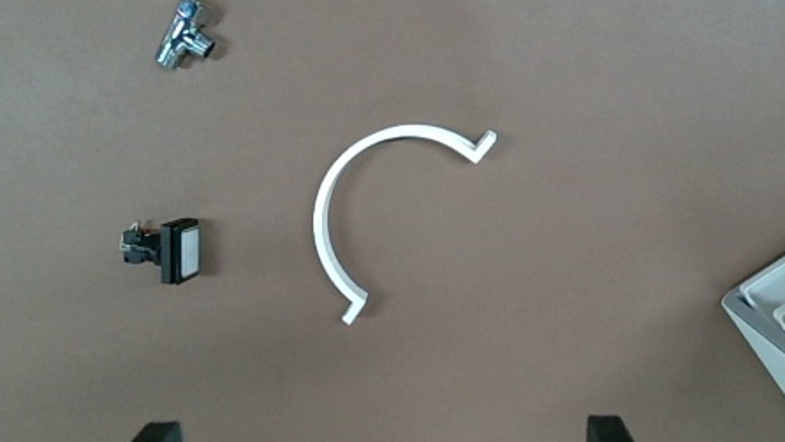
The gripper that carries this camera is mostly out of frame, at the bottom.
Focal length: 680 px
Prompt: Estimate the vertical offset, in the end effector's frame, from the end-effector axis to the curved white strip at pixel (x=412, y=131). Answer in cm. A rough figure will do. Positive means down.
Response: -6

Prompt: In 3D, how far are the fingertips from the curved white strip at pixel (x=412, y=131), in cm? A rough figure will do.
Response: 41

